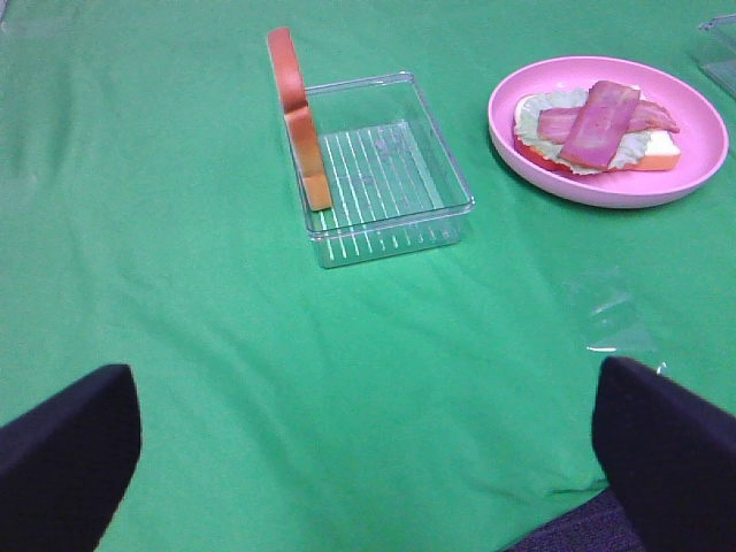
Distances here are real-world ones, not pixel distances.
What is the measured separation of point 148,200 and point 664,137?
1.531ft

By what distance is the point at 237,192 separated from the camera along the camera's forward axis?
523 mm

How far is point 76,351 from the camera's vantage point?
1.373 ft

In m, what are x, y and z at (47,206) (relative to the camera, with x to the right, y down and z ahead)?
(-0.288, -0.040, 0.518)

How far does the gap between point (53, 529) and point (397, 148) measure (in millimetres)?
492

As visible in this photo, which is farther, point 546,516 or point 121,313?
point 121,313

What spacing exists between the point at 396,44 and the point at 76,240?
41.9 cm

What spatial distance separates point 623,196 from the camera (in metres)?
0.47

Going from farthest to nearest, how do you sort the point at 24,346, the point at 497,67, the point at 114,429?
the point at 497,67 → the point at 24,346 → the point at 114,429

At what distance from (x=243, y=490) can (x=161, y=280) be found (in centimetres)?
18.7

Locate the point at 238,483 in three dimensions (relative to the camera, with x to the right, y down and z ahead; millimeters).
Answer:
(-79, 144, 353)

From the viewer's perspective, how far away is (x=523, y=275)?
451 millimetres

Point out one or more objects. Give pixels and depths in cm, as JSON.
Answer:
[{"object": "green tabletop", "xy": [174, 323], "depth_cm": 43.1}]

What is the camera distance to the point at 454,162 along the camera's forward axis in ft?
1.53

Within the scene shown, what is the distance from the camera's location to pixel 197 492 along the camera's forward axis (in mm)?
350

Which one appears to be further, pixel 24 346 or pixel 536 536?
pixel 24 346

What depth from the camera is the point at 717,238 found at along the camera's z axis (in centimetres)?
46.9

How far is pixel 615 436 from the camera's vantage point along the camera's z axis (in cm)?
11.1
